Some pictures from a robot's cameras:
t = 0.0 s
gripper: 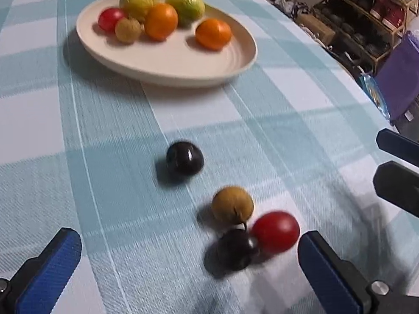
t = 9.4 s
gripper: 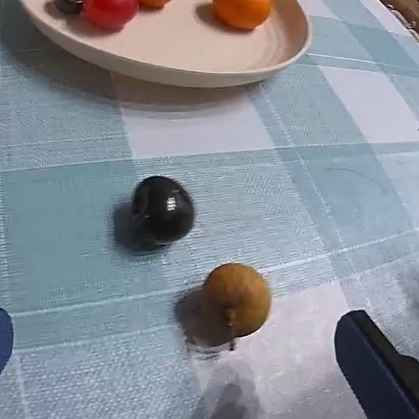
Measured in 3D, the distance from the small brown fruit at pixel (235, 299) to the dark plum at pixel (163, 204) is 2 inches.
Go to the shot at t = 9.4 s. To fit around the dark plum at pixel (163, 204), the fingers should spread 1 inch.
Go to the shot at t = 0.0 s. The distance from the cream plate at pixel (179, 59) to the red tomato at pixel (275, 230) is 9 inches.
